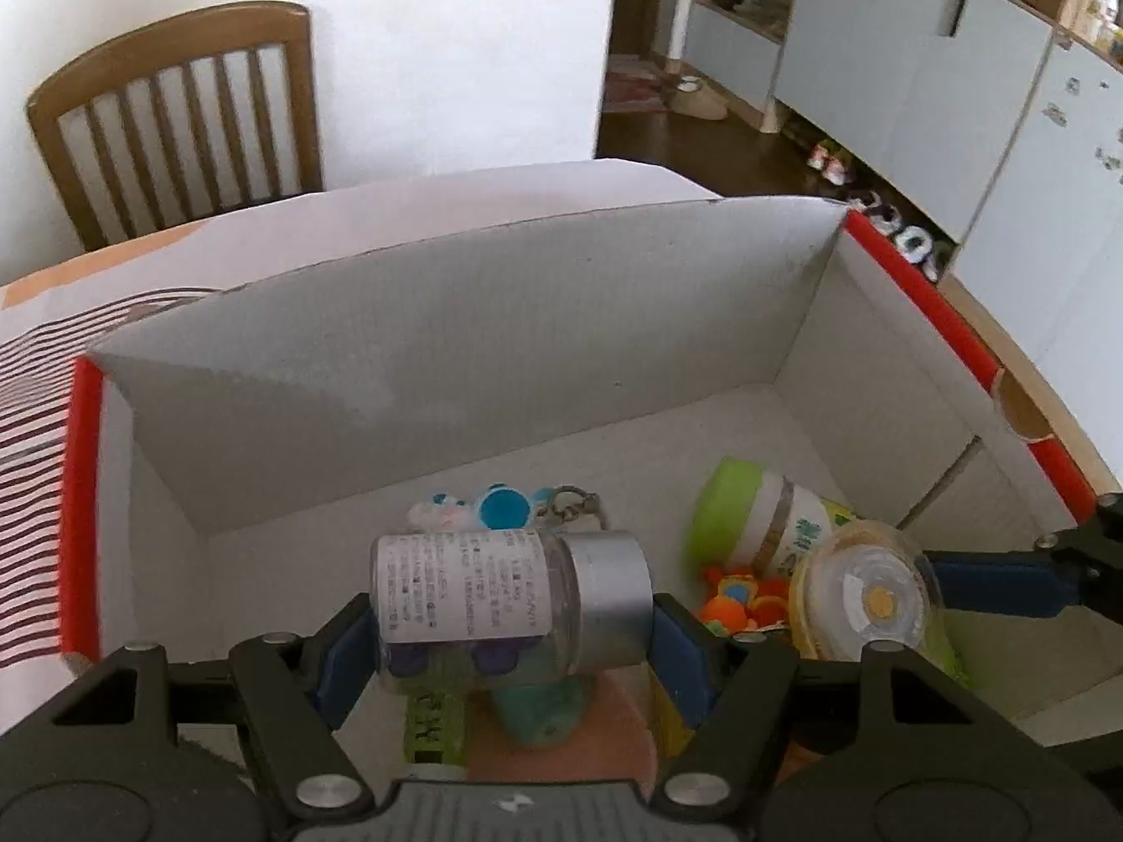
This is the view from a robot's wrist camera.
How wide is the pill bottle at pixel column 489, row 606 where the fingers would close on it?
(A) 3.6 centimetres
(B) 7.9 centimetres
A
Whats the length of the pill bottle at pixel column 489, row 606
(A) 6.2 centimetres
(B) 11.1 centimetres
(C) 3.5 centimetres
A
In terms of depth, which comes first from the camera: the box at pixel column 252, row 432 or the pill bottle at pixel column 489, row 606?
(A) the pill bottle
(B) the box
A
